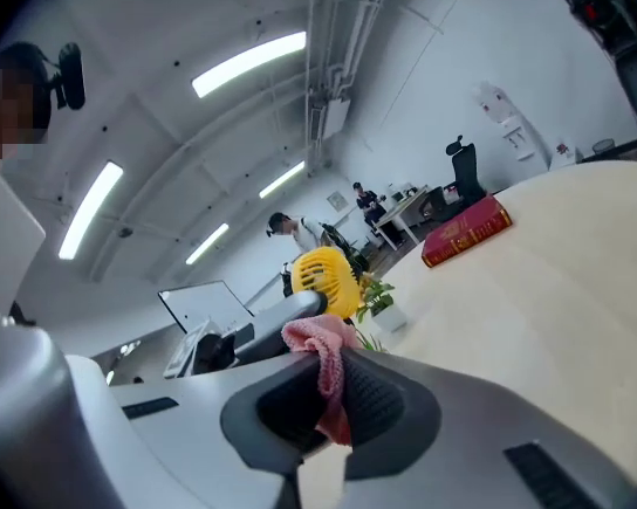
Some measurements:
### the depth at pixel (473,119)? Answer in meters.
1.428 meters

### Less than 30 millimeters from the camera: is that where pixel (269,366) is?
no

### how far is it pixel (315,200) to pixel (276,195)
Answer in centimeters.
114.4 centimeters

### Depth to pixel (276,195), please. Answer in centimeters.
506.1 centimeters

